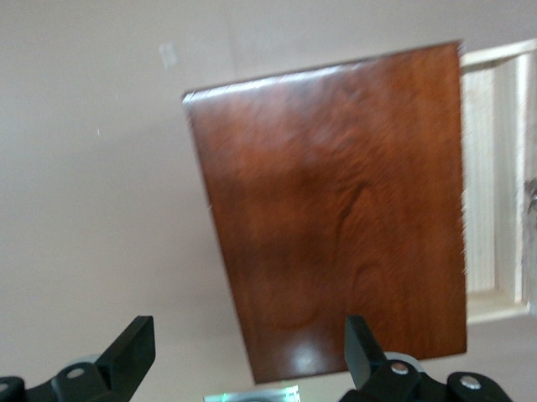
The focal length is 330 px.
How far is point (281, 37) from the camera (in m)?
0.474
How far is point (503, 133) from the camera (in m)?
0.376
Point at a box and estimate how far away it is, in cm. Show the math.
Location: (336, 210)
Edge pixels: (219, 242), (461, 196)
Size in the image = √((461 - 219)² + (242 - 196)²) = 246 px
Actual size ≈ 25.0 cm
Depth = focal length · actual size / size in the image = 330 · 25.0 / 246 = 33.5 cm
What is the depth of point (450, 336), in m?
0.370
